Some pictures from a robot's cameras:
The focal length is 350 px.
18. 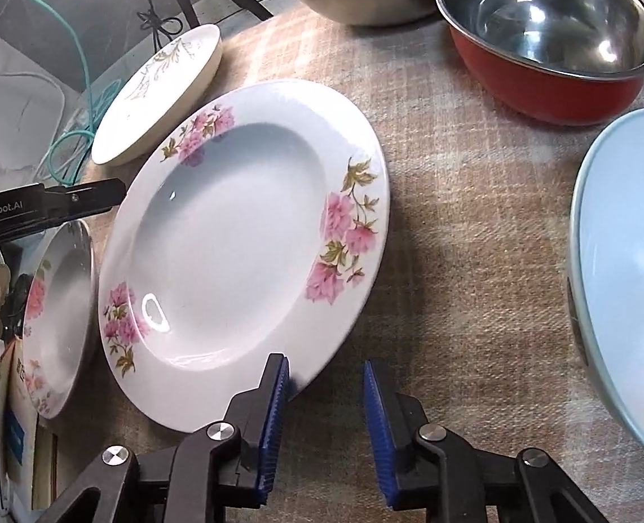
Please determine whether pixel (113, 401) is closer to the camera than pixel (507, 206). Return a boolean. False
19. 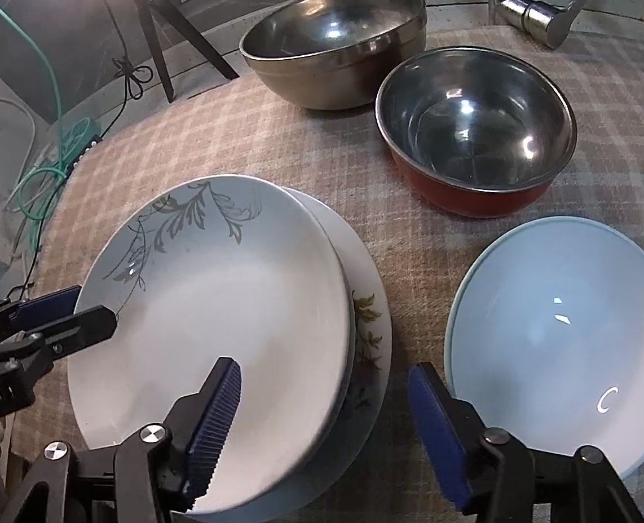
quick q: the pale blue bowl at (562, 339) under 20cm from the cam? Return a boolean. True
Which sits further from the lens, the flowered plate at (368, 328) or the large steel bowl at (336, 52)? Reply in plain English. Of the large steel bowl at (336, 52) and the flowered plate at (368, 328), the more distant from the viewpoint is the large steel bowl.
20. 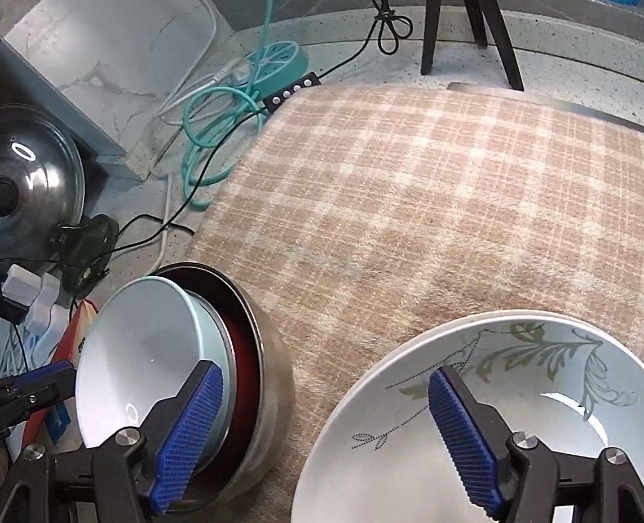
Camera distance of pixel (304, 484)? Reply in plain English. The range from the camera to pixel (304, 484) is 12.7cm.
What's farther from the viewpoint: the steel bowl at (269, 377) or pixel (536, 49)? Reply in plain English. Looking at the steel bowl at (269, 377) and pixel (536, 49), the one further back is pixel (536, 49).
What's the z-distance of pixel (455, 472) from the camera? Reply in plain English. From the lens, pixel (455, 472) is about 13.3cm away.
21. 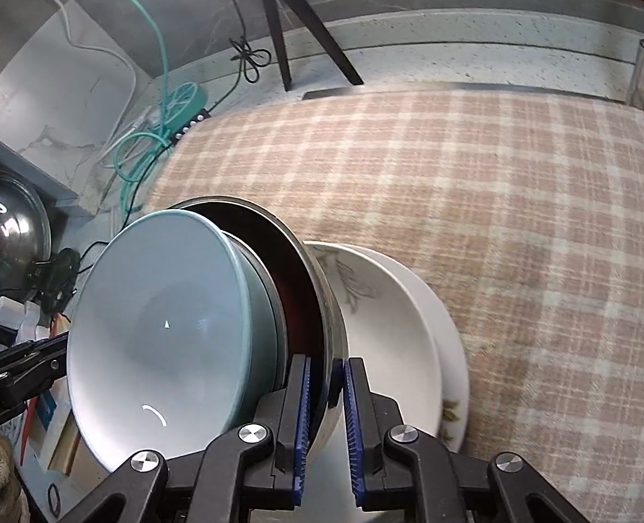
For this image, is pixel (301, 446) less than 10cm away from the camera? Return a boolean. True
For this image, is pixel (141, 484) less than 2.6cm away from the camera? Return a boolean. False
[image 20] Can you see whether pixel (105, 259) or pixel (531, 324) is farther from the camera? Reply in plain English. When pixel (105, 259) and pixel (531, 324) are compared by camera distance, the farther is pixel (105, 259).
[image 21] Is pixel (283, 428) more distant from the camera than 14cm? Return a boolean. False
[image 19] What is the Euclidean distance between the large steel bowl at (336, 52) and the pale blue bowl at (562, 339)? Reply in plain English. The large steel bowl at (336, 52) and the pale blue bowl at (562, 339) are 20.0cm apart.
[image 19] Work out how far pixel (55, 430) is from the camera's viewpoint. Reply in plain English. The range from the camera to pixel (55, 430) is 22.2cm.
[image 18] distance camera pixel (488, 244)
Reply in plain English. The camera sees pixel (488, 244) at a depth of 13.4cm.
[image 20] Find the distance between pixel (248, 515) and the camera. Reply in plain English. Pixel (248, 515) lies at roughly 18.1cm from the camera.
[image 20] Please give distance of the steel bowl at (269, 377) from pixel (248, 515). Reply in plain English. The distance separating the steel bowl at (269, 377) and pixel (248, 515) is roughly 12.5cm.
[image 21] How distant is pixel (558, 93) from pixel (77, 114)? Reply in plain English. Pixel (77, 114) and pixel (558, 93) sit about 72.3cm from each other.
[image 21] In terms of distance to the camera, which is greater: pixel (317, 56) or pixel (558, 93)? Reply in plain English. Of the two, pixel (317, 56) and pixel (558, 93), the farther is pixel (317, 56).
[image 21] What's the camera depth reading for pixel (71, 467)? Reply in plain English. Pixel (71, 467) sits 33.2cm from the camera.
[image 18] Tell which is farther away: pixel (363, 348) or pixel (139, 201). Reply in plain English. For pixel (363, 348) versus pixel (139, 201), the deeper object is pixel (139, 201).
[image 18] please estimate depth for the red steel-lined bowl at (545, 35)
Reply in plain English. By my estimate, the red steel-lined bowl at (545, 35) is 13.0cm from the camera.
